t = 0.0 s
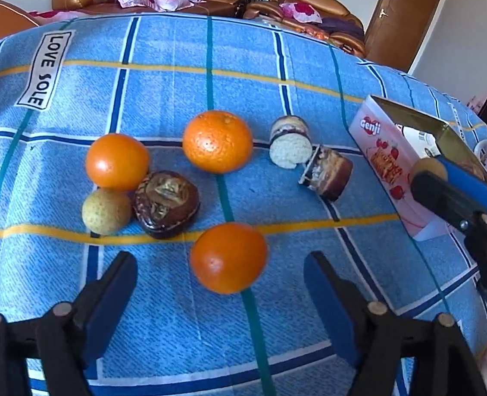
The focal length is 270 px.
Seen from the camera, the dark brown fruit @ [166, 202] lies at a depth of thirteen centimetres.
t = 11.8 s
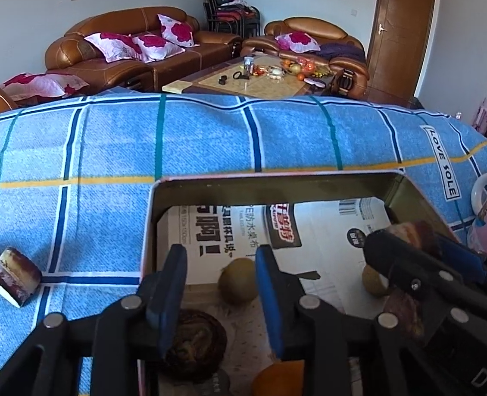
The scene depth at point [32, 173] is seventeen centimetres.
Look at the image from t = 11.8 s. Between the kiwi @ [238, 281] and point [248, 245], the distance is four centimetres.
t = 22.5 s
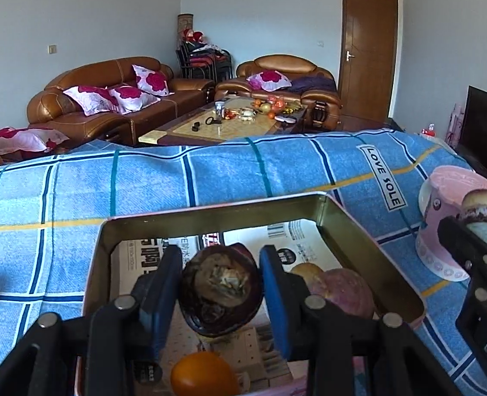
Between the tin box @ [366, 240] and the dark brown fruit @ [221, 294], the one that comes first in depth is the dark brown fruit.
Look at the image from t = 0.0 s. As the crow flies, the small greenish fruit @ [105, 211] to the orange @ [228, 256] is six centimetres.
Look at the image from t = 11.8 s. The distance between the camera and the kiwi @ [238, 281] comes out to fourteen centimetres.
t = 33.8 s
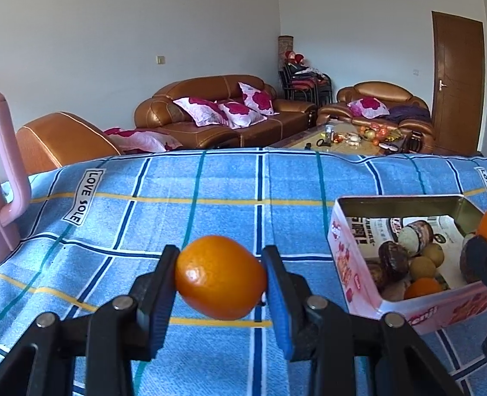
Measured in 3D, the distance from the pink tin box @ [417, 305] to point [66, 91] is two hundred thirty-nine centimetres.
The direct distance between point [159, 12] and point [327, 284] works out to two hundred ninety centimetres.
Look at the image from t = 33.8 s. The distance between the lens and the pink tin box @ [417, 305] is fourteen centimetres.
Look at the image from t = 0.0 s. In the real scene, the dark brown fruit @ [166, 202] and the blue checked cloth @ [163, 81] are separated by thirteen centimetres, point to point.
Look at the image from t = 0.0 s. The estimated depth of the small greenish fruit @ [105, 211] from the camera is twelve centimetres.
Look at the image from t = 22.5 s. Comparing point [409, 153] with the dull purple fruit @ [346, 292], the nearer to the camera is the dull purple fruit @ [346, 292].
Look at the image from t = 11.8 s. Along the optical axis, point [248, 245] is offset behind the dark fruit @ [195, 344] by seven centimetres.
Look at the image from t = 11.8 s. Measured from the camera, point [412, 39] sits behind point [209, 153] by two hundred fifty-five centimetres.
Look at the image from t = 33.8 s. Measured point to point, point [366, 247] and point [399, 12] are four hundred thirty-three centimetres apart.
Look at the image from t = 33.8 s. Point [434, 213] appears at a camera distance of twenty-eight centimetres.
